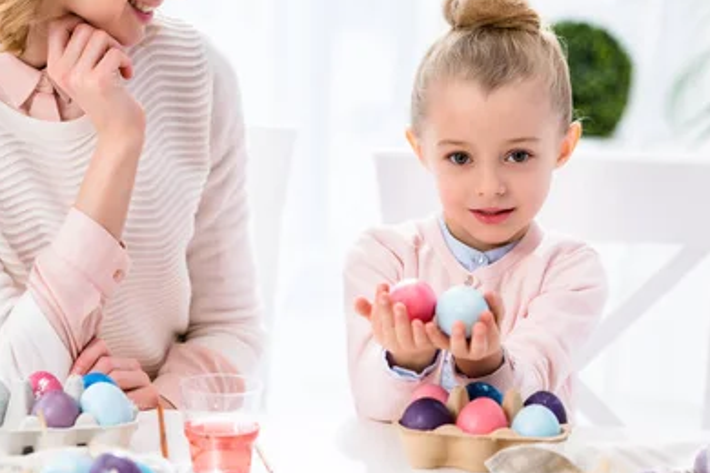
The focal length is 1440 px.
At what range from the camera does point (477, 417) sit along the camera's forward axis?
5.01 feet

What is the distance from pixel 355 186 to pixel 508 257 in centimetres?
297

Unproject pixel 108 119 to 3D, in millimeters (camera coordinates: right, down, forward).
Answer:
(-333, -158, 1940)

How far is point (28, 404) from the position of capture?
1.53 m

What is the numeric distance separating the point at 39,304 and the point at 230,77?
1.73 feet

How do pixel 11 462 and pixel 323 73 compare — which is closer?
pixel 11 462

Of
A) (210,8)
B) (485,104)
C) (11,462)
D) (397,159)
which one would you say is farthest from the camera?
(210,8)

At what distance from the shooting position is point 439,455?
1.53 m

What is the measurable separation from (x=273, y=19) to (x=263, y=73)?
18 centimetres

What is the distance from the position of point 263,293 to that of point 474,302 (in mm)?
854

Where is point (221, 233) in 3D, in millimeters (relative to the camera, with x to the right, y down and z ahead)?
(-207, -4, 2234)

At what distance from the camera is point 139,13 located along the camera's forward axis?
2004 mm

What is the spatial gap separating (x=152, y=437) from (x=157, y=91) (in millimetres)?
661

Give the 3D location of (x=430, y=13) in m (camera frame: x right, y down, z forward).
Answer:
(0.26, -0.77, 4.94)

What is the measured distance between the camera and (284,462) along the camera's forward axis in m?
1.57

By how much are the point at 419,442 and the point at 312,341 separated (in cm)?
351

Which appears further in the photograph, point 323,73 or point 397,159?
point 323,73

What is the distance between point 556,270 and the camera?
1.97 metres

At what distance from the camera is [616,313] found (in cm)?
233

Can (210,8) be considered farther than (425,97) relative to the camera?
Yes

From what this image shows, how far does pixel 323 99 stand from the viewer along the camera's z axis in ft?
15.7

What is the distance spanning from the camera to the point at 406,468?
155cm

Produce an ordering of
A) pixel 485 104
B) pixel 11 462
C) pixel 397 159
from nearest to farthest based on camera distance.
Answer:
1. pixel 11 462
2. pixel 485 104
3. pixel 397 159
